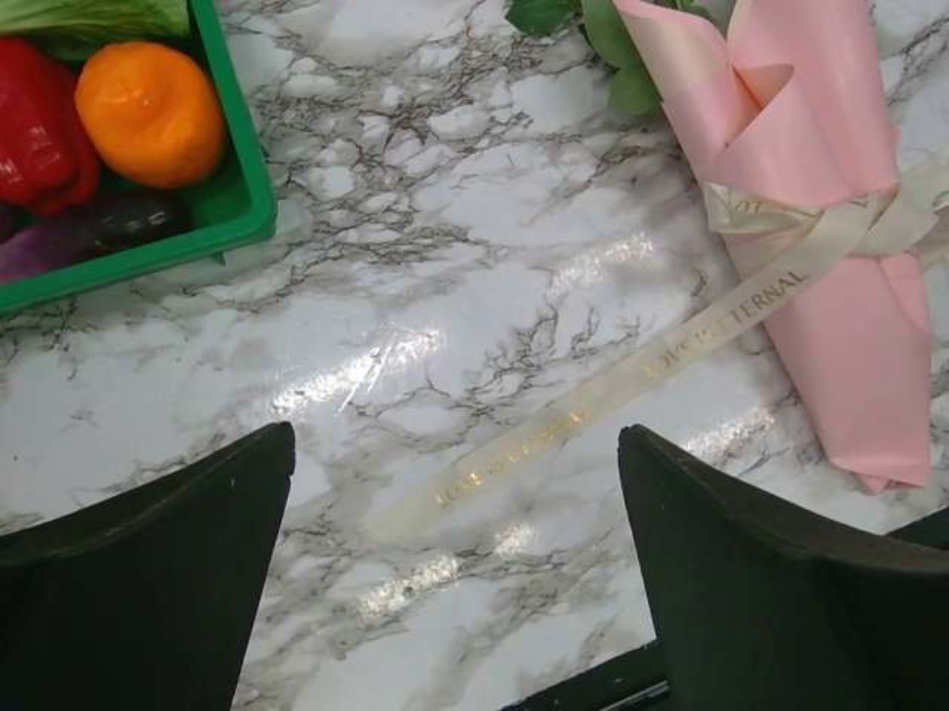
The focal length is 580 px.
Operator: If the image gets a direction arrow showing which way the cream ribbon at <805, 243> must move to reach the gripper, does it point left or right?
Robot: left
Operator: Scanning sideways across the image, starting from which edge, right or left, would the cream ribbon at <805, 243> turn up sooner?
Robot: right
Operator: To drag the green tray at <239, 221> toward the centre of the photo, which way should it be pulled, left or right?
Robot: right
